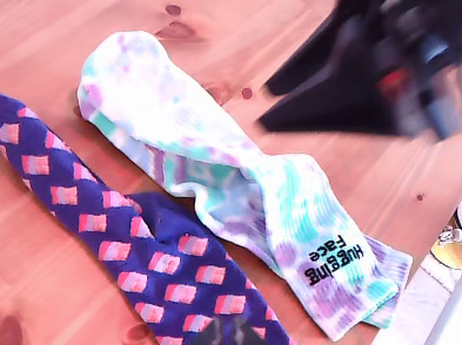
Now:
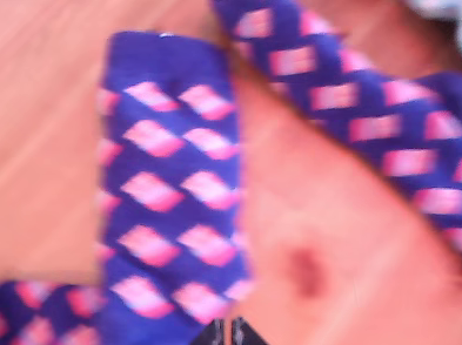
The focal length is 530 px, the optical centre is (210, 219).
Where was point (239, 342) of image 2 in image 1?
on the gripper
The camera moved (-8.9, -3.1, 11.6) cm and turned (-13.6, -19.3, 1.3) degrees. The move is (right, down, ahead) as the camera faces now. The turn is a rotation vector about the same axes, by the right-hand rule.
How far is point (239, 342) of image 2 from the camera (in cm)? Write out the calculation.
Match in image 1: it moves with the camera, so can't triangulate
Estimated depth: about 11.5 cm
